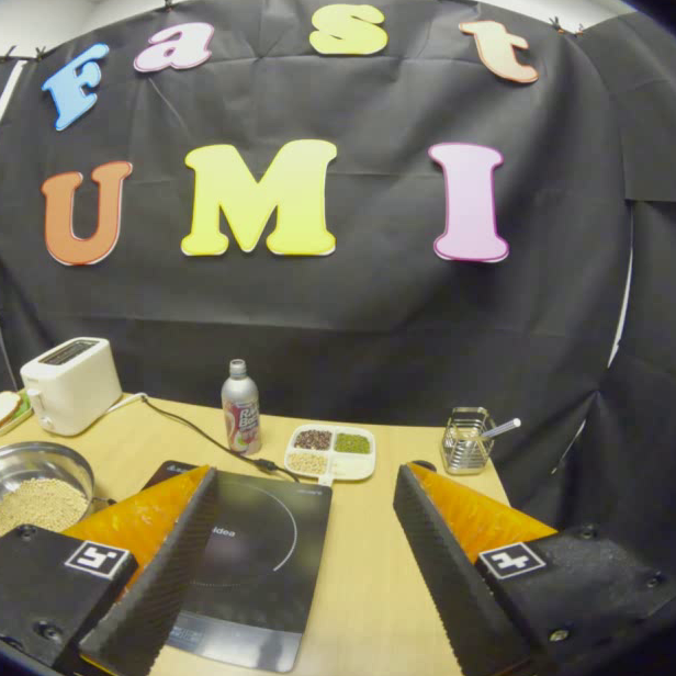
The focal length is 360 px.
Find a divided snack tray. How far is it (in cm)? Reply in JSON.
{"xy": [324, 462], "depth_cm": 58.6}
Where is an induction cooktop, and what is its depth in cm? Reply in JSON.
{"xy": [270, 517], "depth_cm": 41.5}
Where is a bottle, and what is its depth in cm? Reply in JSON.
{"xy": [240, 391], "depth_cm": 58.4}
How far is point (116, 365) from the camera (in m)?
0.859
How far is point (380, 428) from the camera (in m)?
0.699
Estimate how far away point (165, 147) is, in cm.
69.3
